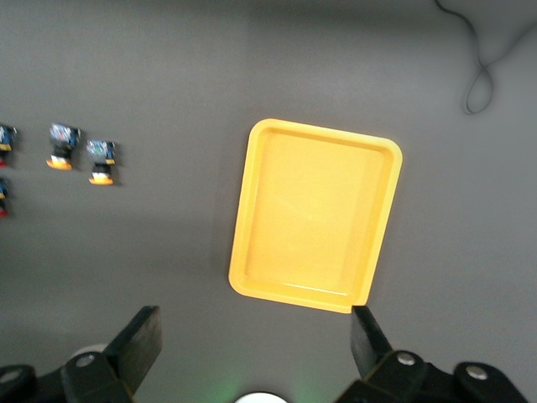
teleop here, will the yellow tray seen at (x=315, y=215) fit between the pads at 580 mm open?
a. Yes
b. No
a. Yes
